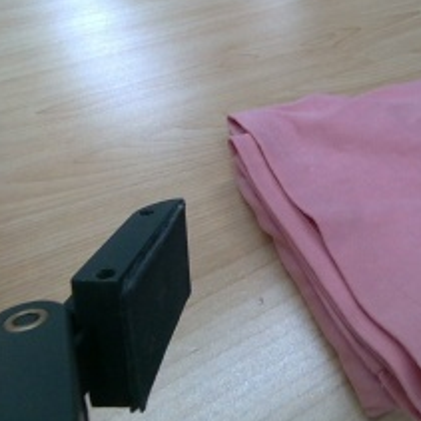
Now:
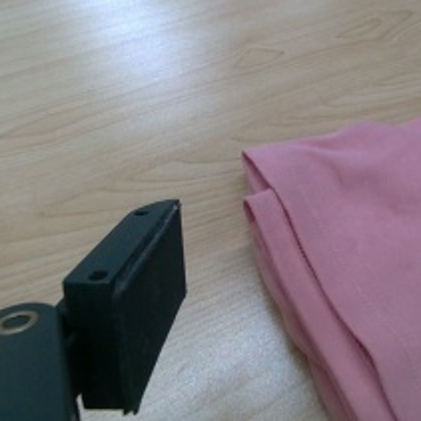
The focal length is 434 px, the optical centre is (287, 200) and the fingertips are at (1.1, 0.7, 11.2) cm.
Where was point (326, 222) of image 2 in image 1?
[295, 163]
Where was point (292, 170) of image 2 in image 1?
[266, 124]
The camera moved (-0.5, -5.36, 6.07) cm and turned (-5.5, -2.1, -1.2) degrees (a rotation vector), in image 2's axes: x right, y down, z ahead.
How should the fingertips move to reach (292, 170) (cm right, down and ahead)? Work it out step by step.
In image 1: (266, 124)
Lens distortion: small
Without the rotation = (266, 124) rotated by (5.5, 2.1, 1.2) degrees = (284, 80)
Shift in y = 80 - 170 = -90 px
Pixels from centre = 80 - 200 = -120 px
Depth = (focal length × move down - pixels from centre × move ahead) / shift = (434 × (-5.36) - (-120) × 6.07) / (-90) = (-2326.24 - (-728.4)) / (-90) = -1597.84 / (-90) = 17.8 cm
Right of the camera = (x - centre x) × depth / focal length = (292 - 287) × 17.8 / 434 = 0.2 cm
Down from the camera = (y - centre y) × depth / focal length = (170 - 200) × 17.8 / 434 = -1.2 cm
From the fingertips = (right, down, depth) - fingertips = (0.2, -1.2, 17.8) - (1.1, 0.7, 11.2) = (-0.9, -1.9, 6.6) cm
Between the fingers? no
